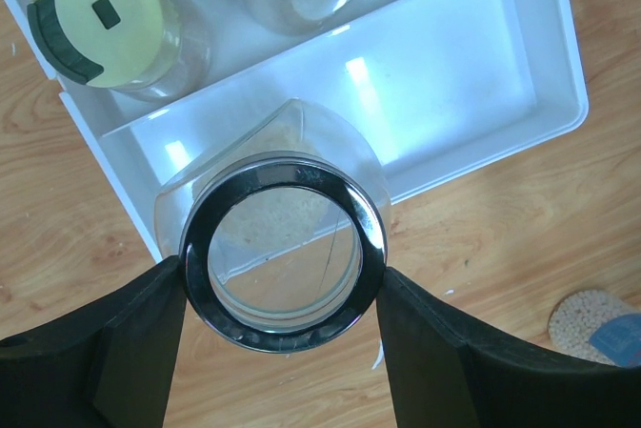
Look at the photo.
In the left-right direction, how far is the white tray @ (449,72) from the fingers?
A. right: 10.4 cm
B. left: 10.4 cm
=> A. right: 10.4 cm
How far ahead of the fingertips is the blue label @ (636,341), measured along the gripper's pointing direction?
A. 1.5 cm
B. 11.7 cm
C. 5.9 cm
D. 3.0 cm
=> D. 3.0 cm
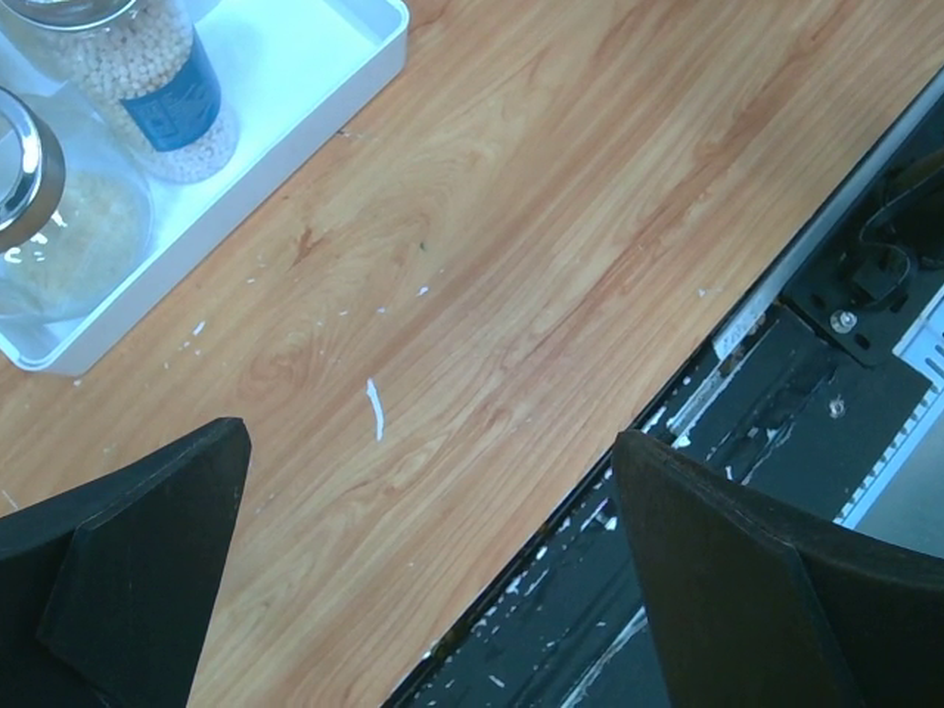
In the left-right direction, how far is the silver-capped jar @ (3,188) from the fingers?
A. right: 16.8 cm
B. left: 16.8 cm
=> B. left: 16.8 cm
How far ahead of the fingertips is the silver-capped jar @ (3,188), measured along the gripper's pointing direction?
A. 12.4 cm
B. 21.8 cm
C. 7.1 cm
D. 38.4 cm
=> A. 12.4 cm
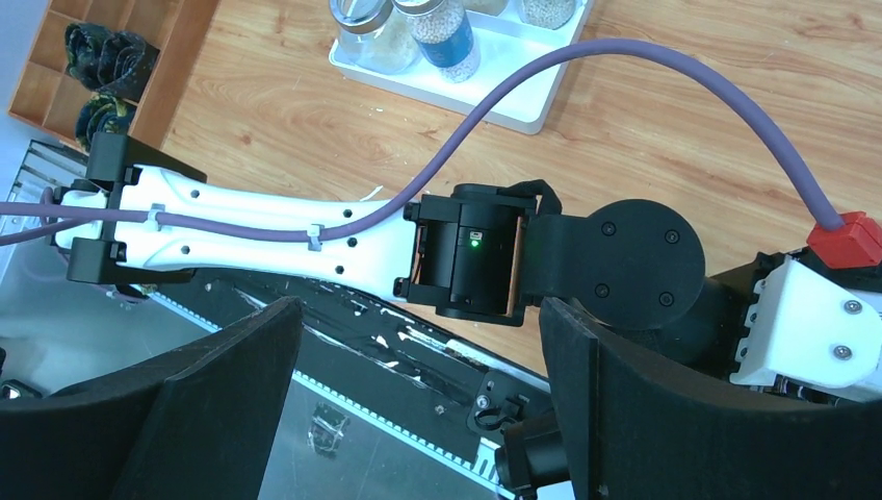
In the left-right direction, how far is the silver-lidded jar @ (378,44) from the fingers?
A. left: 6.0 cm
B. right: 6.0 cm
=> A. left: 6.0 cm
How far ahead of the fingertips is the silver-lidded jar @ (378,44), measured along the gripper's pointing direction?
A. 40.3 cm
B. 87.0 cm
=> A. 40.3 cm
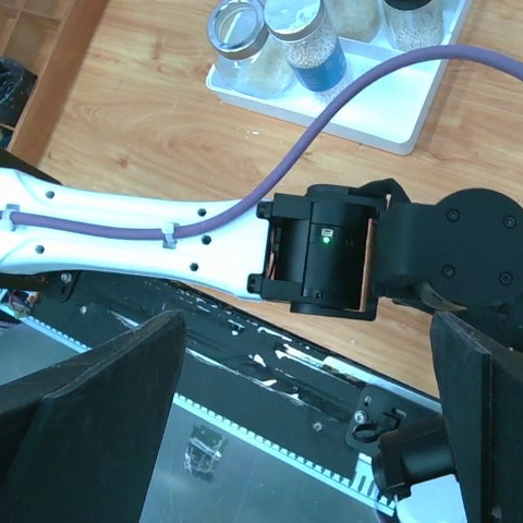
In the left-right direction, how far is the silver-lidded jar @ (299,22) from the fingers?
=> left: 1.9 cm
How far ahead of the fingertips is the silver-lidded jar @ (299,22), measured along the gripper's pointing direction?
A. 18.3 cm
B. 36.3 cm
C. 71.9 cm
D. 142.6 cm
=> B. 36.3 cm
